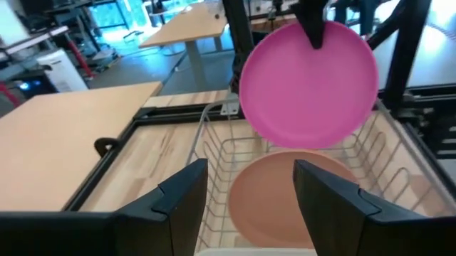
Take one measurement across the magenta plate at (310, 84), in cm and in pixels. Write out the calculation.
Actual size ≈ 19.4 cm
Edges: (256, 131), (358, 35)
Apparent size = √((358 − 256)² + (131 − 35)²) = 140 px
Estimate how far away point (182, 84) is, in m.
2.83
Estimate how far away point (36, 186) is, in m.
0.61
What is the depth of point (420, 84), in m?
0.60
